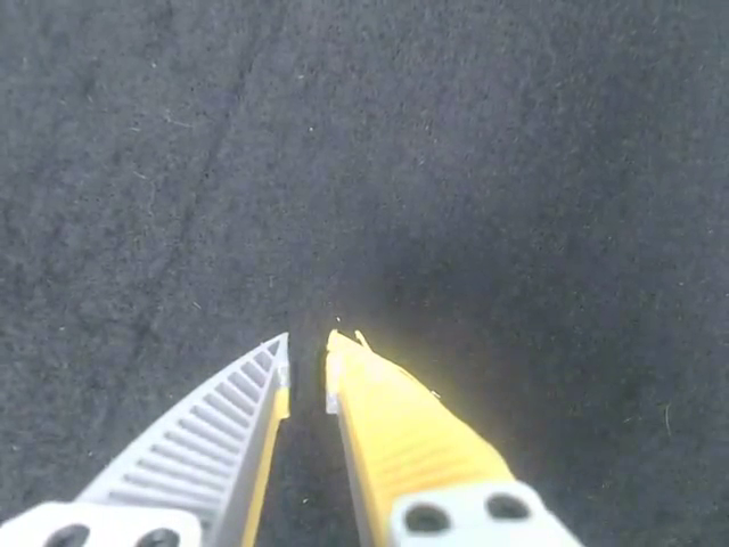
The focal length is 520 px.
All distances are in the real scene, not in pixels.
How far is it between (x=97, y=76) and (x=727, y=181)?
21.3 cm

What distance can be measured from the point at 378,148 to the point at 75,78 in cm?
9.4

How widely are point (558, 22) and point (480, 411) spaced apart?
0.134 metres

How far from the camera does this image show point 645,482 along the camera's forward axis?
0.650ft

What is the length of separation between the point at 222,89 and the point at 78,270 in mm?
72

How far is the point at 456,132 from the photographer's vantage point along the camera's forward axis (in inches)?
6.70

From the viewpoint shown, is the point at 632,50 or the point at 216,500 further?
the point at 632,50

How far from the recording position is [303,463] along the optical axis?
0.181m

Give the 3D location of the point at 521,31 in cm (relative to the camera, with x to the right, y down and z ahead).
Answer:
(5.4, -7.6, 16.8)

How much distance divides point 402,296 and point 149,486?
109 mm

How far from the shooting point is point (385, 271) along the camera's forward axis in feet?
0.571

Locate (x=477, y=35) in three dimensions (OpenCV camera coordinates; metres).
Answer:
(0.040, -0.074, 0.166)

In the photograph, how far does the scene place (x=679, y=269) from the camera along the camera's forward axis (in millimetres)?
187

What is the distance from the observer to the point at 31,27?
152 mm

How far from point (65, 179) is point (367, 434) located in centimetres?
12.4

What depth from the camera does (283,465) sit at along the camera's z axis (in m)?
0.180

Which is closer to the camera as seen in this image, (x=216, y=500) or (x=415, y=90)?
(x=216, y=500)

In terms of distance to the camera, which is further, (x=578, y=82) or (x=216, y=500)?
(x=578, y=82)

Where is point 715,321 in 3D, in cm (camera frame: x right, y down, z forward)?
(13.4, 2.0, 19.2)

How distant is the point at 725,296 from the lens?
190 mm

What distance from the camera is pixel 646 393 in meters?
0.193
